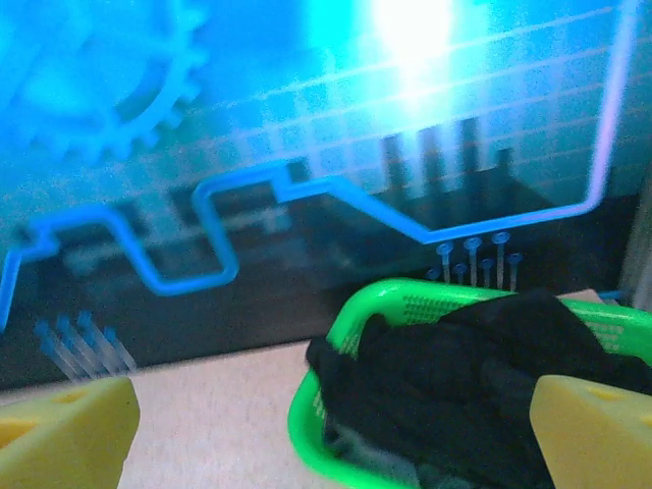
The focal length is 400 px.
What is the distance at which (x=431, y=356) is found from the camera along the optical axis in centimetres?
45.4

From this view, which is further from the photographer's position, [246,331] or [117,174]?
[246,331]

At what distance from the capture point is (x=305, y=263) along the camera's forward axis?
540mm

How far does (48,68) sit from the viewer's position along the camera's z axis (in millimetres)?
388

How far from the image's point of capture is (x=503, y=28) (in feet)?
1.23

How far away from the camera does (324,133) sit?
43.5cm

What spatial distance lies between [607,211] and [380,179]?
29.9 centimetres

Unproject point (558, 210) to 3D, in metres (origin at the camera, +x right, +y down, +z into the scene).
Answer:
(0.292, -0.048, 0.500)

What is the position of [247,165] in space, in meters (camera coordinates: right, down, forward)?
(-0.092, -0.095, 0.454)

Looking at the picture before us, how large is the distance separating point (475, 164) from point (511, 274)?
191mm

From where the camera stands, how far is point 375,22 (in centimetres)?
37.2

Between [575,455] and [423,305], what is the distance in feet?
1.46

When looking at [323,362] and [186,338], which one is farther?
[186,338]

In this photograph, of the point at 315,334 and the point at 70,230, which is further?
the point at 315,334

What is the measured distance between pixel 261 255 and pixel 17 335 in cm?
41.4

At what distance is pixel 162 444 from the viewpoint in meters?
0.53

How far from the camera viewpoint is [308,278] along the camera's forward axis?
55.5 cm
